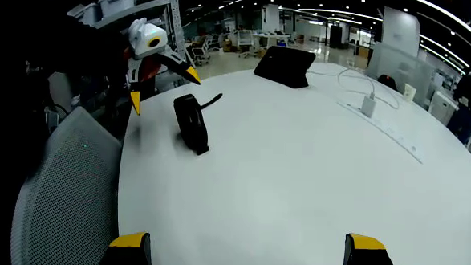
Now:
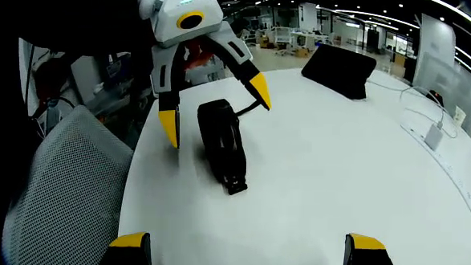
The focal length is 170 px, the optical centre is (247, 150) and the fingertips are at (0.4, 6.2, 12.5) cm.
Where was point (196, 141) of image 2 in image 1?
[173, 129]
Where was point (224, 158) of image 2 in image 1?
[193, 132]
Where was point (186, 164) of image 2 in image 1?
[167, 145]
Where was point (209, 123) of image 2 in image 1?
[184, 109]
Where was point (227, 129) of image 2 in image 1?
[193, 111]
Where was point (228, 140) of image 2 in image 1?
[194, 117]
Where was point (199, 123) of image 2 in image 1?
[175, 110]
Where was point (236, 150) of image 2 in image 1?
[201, 125]
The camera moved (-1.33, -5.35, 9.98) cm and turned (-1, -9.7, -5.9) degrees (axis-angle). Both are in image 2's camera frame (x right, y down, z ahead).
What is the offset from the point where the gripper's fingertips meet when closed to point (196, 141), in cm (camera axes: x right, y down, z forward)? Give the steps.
In image 1: (173, 129)
Lens distortion: too large to triangulate
Depth by eye ≈ 28.4 cm
Right of the camera ≈ -8.9 cm
Down from the camera ≈ -1.6 cm
From the fingertips = (right, down, depth) − fingertips = (-8.9, -1.6, 28.4) − (0.4, 6.2, 12.5) = (-9.3, -7.8, 15.9) cm
Between the fingers? no
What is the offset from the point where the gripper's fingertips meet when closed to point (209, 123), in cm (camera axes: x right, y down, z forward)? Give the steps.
In image 1: (184, 109)
Lens distortion: too large to triangulate
Depth by eye ≈ 19.4 cm
Right of the camera ≈ -4.5 cm
Down from the camera ≈ -3.2 cm
From the fingertips = (right, down, depth) − fingertips = (-4.5, -3.2, 19.4) − (0.4, 6.2, 12.5) = (-4.9, -9.4, 6.9) cm
Between the fingers? no
